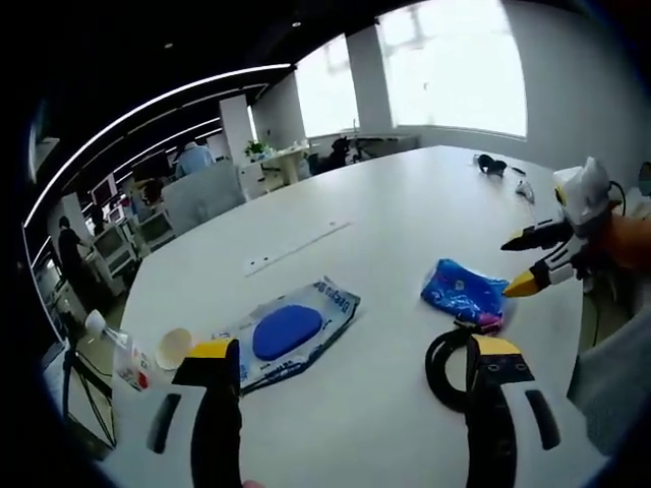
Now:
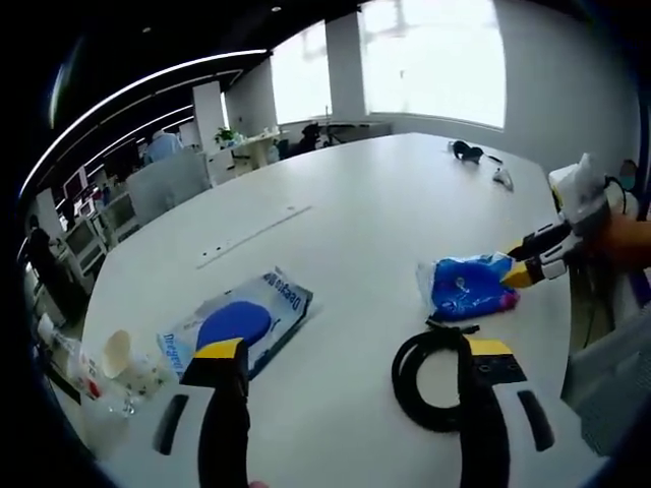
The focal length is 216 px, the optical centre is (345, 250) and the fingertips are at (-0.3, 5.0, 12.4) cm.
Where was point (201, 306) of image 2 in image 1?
[256, 309]
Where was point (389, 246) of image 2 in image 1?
[421, 257]
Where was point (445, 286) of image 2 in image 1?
[469, 291]
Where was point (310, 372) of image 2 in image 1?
[357, 364]
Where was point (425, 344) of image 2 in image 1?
[451, 340]
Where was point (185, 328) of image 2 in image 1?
[241, 329]
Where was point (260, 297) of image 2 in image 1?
[312, 301]
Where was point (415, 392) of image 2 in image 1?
[446, 382]
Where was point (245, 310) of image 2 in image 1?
[298, 313]
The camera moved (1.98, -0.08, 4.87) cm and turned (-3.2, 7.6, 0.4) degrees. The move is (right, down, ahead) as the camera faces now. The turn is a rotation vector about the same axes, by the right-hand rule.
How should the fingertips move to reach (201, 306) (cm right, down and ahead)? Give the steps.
Match in image 1: (256, 309)
Lens distortion: too large to triangulate
Estimated depth ≈ 25.2 cm
Right of the camera ≈ -20.7 cm
Down from the camera ≈ 8.0 cm
From the fingertips = (right, down, depth) - fingertips = (-20.7, 8.0, 25.2) - (-0.3, 5.0, 12.4) = (-20.4, 3.0, 12.8) cm
Between the fingers? no
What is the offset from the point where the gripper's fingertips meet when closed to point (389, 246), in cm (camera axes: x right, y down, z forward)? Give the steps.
Match in image 1: (421, 257)
Lens distortion: small
Corrected for the turn = (421, 257) rotated by (3.2, -7.6, -0.4) degrees = (390, 244)
Shift in y = 244 - 246 = -2 px, too small to triangulate
Estimated depth ≈ 35.6 cm
Right of the camera = (x - centre x) · depth / focal length = (389 - 345) · 35.6 / 216 = 7.3 cm
Down from the camera = (y - centre y) · depth / focal length = (246 - 250) · 35.6 / 216 = -0.7 cm
From the fingertips = (right, down, depth) - fingertips = (7.3, -0.7, 35.6) - (-0.3, 5.0, 12.4) = (7.6, -5.7, 23.2) cm
Between the fingers? no
